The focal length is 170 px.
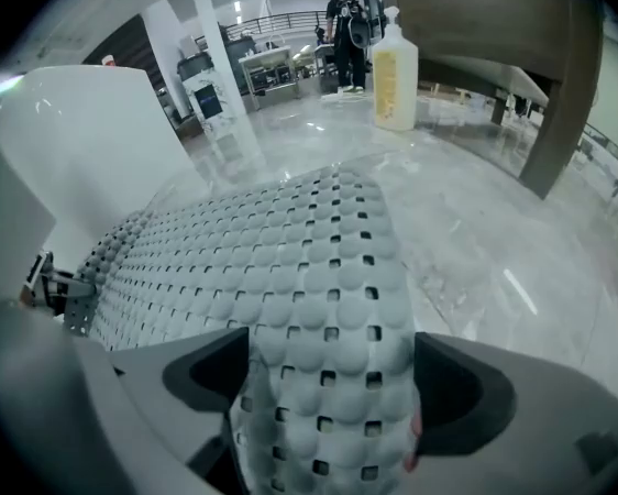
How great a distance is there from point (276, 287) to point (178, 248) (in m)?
0.187

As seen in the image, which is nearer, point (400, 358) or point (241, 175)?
point (400, 358)

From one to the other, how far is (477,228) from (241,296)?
9.91 inches

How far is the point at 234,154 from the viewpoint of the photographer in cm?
47.2

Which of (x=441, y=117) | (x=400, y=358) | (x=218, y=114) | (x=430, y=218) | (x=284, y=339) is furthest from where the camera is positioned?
(x=218, y=114)

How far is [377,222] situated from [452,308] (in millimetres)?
102

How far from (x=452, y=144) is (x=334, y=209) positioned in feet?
1.173

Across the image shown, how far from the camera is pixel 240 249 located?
17.9 cm

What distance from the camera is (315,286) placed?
13.1cm

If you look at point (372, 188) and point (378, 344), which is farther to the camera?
point (372, 188)

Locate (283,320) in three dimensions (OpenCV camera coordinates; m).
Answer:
(-0.020, 0.056, 0.120)

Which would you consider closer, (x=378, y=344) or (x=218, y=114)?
(x=378, y=344)

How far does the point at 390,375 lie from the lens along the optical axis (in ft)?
0.260

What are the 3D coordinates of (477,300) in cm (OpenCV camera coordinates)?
(13.2, 4.2, 8.8)

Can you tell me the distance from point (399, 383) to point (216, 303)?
162 millimetres

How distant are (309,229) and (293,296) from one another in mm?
73

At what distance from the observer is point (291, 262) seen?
15.1 centimetres

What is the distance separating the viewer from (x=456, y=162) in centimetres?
21.2

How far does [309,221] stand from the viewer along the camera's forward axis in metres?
0.180

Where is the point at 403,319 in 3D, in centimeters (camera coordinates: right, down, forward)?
(6.5, 5.1, 9.9)

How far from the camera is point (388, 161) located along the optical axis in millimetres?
242

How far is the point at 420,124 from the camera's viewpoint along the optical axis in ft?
1.208

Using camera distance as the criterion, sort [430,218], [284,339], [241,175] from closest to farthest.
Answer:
[284,339]
[430,218]
[241,175]
